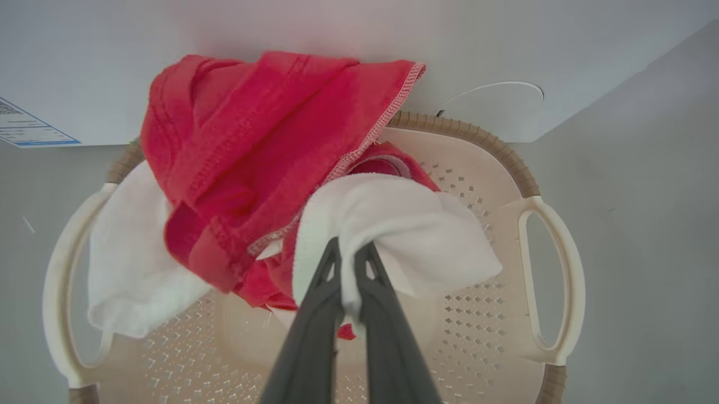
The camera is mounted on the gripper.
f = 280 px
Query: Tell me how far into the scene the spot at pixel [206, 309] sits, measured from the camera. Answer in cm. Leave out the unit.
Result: 24.3
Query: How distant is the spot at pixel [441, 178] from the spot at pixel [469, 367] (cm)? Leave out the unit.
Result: 17.0
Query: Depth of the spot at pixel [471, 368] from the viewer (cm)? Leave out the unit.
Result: 21.3
